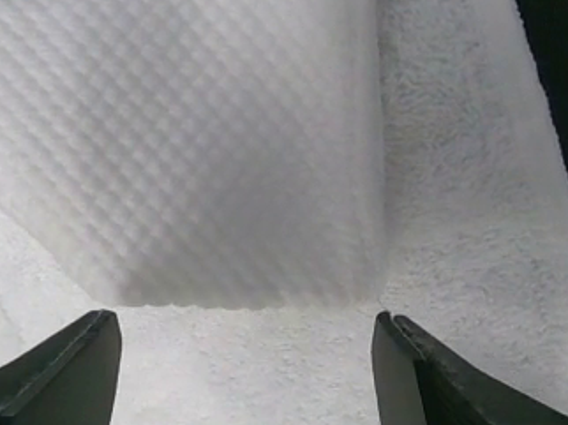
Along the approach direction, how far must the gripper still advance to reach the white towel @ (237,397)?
Around 0.024 m forward.
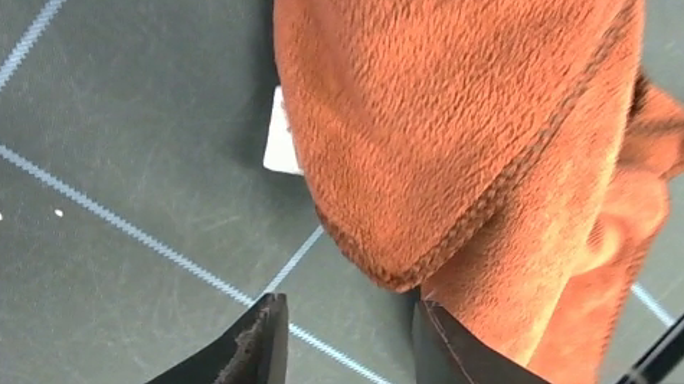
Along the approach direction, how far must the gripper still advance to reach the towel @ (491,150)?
Around 0.031 m forward.
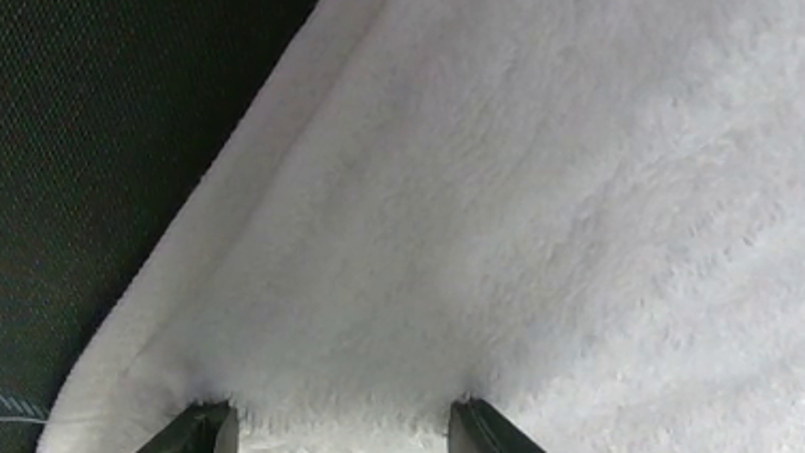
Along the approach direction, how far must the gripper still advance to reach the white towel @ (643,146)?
Around 0.017 m forward.
